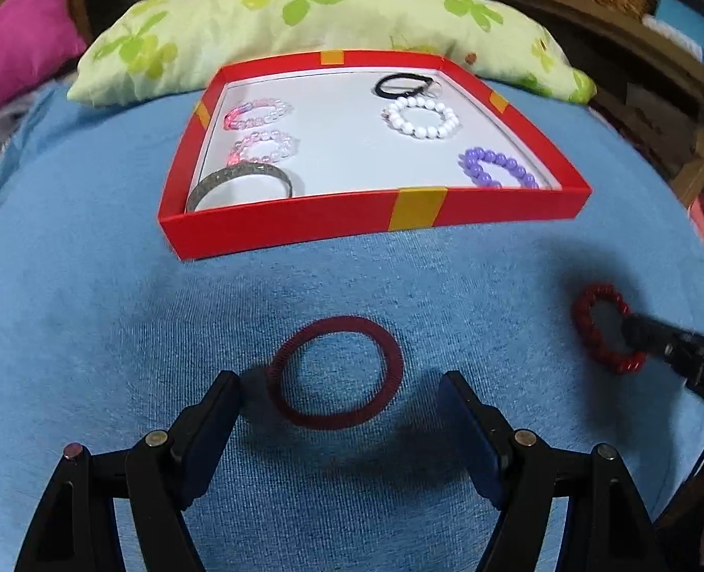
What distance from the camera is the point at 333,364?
124 millimetres

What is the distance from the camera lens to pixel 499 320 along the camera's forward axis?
13.7cm

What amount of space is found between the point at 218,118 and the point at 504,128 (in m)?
0.259

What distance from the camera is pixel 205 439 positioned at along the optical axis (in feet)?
0.246

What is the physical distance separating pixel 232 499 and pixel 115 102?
1.500 ft

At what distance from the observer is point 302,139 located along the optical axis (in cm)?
20.7

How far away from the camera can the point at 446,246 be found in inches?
6.30

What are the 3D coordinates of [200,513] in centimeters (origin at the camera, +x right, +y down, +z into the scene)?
(-5.8, 8.9, 8.7)

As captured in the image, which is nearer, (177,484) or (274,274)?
(177,484)

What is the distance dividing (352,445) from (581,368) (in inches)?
4.76

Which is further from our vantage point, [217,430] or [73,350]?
[73,350]

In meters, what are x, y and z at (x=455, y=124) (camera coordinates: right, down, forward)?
(0.086, -0.134, 0.224)

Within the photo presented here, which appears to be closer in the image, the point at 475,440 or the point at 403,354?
the point at 475,440

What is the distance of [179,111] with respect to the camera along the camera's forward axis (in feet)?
0.852

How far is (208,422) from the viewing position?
0.260 ft

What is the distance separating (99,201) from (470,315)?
0.876 ft

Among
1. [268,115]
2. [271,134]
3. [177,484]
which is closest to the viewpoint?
[177,484]

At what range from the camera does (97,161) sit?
215 millimetres

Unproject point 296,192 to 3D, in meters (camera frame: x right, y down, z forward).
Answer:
(-0.032, -0.054, 0.174)

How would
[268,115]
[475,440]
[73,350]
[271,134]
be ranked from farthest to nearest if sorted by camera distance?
[268,115] > [271,134] > [73,350] > [475,440]

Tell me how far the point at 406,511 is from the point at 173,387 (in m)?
0.107

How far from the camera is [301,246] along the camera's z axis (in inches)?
6.12

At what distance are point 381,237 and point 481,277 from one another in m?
0.055
